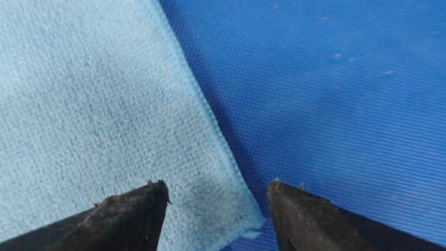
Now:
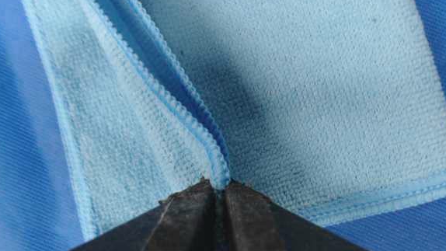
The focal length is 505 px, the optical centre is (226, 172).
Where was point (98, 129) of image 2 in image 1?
out of view
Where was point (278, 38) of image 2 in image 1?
out of view
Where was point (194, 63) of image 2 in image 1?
out of view
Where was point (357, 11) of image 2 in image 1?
out of view
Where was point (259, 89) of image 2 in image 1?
out of view
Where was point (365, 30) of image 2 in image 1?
out of view
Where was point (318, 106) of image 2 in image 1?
out of view
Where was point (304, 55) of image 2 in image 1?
out of view
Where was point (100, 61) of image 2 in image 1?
out of view
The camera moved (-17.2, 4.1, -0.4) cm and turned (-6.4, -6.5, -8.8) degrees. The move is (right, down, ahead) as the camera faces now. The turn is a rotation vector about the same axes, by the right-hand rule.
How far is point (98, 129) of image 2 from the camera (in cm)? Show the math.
In image 1: out of view, so can't triangulate
Depth by eye ≈ 18.2 cm
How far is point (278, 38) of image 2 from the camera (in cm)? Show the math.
In image 1: out of view, so can't triangulate
Depth by eye ≈ 18.3 cm
